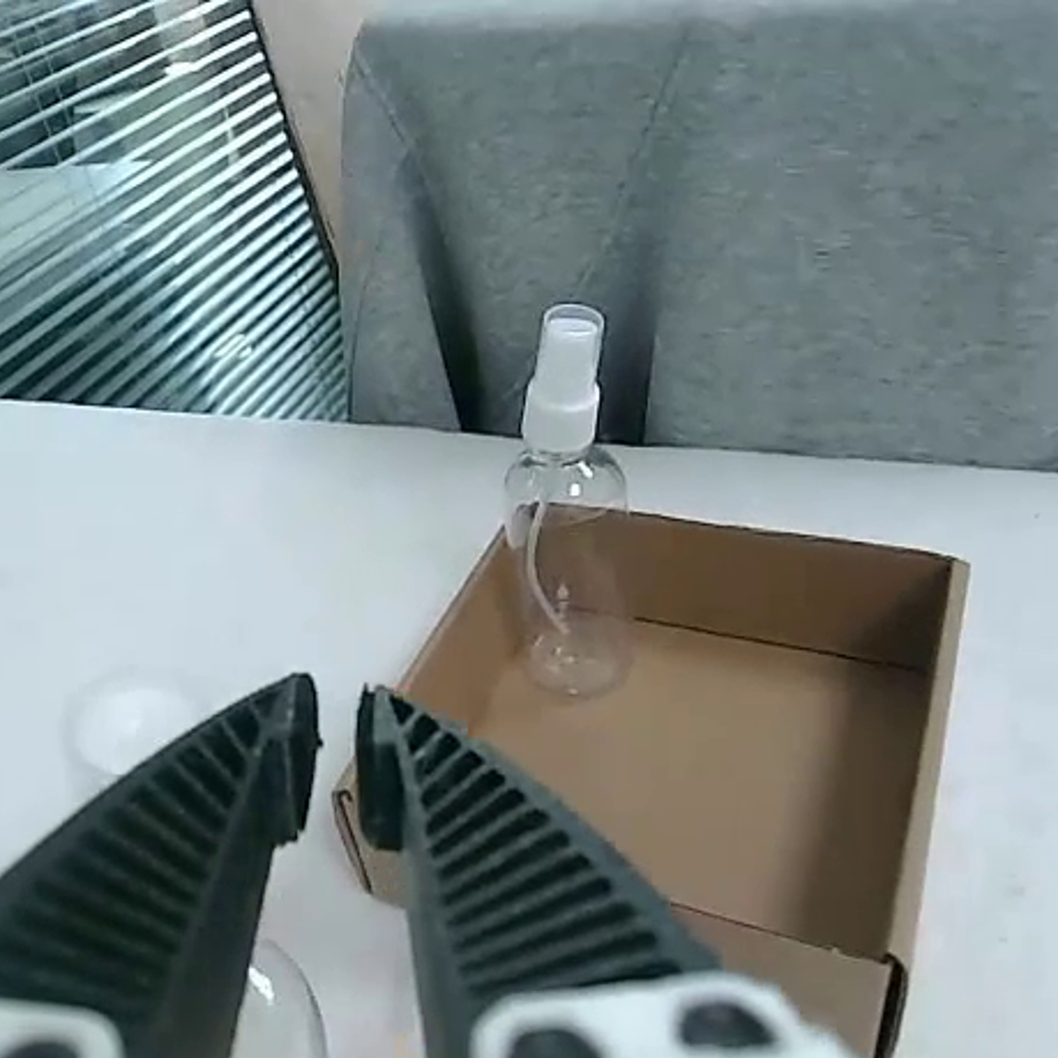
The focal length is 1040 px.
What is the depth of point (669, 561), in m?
0.450
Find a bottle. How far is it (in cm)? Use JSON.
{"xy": [565, 482], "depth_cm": 37.8}
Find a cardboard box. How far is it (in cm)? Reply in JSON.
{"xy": [759, 766], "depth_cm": 40.8}
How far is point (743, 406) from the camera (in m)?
0.541
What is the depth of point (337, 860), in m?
0.401
